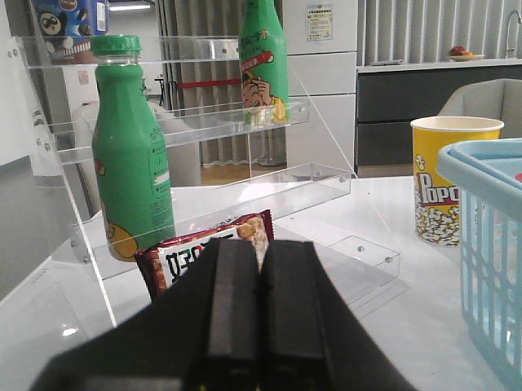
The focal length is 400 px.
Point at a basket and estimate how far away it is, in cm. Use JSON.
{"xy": [483, 167], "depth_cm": 31.7}
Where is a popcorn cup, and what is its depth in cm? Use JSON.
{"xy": [434, 132], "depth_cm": 54.9}
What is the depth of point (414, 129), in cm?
58.6
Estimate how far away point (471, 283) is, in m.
0.382
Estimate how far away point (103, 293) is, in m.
0.326
